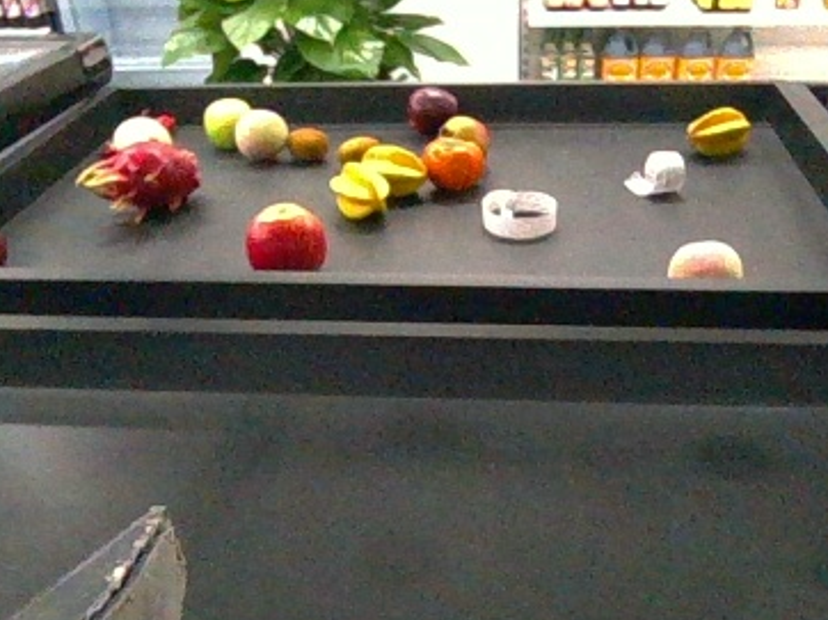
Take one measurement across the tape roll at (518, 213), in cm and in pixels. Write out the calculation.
Actual size: about 9.3 cm
Edges: (483, 213), (556, 219)
Size in pixels = sqrt((556 - 483)^2 + (219 - 213)^2) = 73 px
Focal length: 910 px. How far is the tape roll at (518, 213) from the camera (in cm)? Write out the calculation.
Depth = focal length * actual size / size in pixels = 910 * 9.3 / 73 = 115.9 cm
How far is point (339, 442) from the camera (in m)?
0.803
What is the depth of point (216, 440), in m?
0.807
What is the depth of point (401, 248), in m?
1.121
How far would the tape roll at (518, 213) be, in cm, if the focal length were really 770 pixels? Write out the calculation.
Depth = focal length * actual size / size in pixels = 770 * 9.3 / 73 = 98.1 cm
